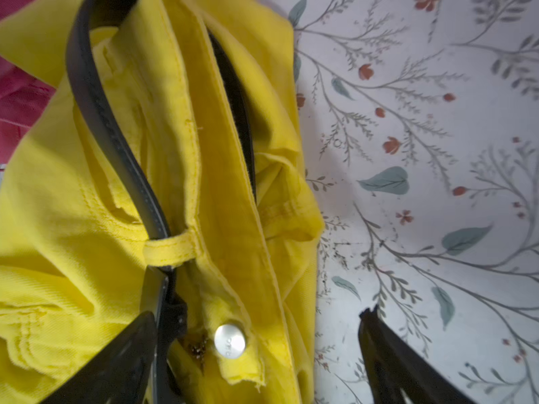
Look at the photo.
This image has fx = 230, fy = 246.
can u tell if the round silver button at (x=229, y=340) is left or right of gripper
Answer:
left
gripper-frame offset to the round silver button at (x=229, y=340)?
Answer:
left by 15 mm / down by 20 mm / forward by 7 mm
